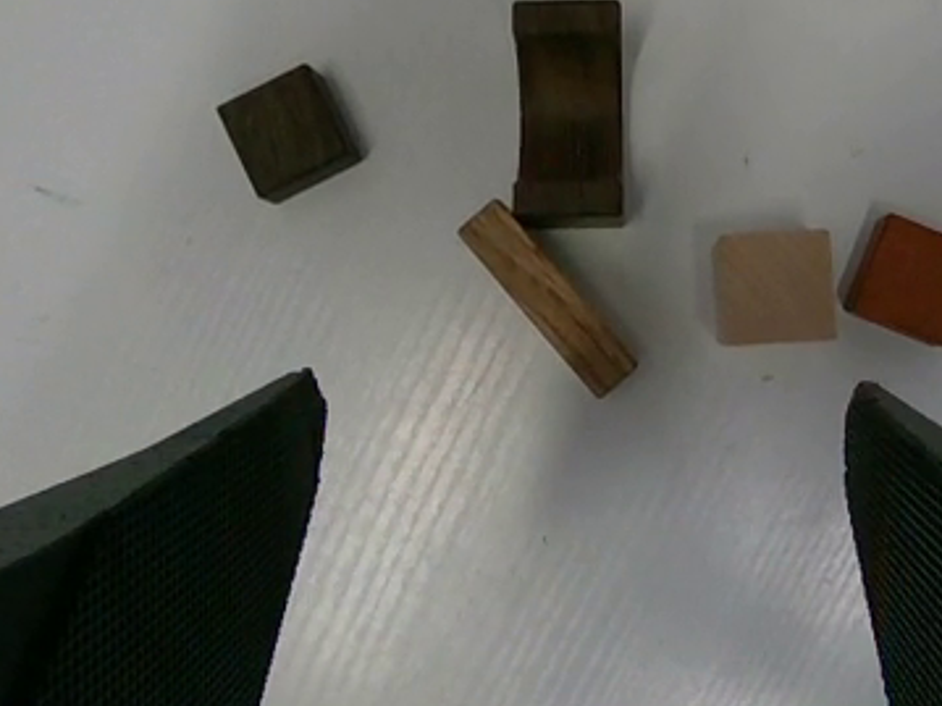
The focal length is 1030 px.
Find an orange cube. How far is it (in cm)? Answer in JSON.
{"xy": [914, 279], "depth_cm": 29.0}
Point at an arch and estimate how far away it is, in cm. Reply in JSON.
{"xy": [568, 111], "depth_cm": 29.3}
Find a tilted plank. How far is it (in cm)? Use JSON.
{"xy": [547, 297], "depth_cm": 27.5}
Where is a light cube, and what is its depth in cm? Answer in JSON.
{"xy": [772, 287], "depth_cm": 27.6}
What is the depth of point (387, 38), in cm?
31.0
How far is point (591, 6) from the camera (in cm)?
28.0
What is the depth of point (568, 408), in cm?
30.2
